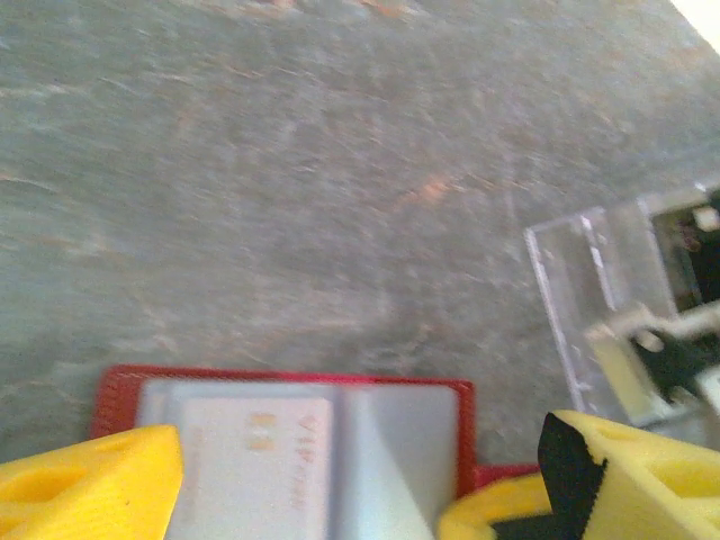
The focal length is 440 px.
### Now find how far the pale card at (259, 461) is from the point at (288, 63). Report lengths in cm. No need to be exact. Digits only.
16

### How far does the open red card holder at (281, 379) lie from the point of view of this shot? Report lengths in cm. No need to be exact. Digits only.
17

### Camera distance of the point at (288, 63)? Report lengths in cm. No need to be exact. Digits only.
20

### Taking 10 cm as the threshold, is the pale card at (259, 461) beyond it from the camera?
yes

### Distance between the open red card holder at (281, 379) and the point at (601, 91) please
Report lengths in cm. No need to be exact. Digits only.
35

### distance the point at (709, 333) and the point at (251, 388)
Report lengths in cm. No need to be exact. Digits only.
15

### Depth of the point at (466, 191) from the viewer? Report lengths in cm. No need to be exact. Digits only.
24

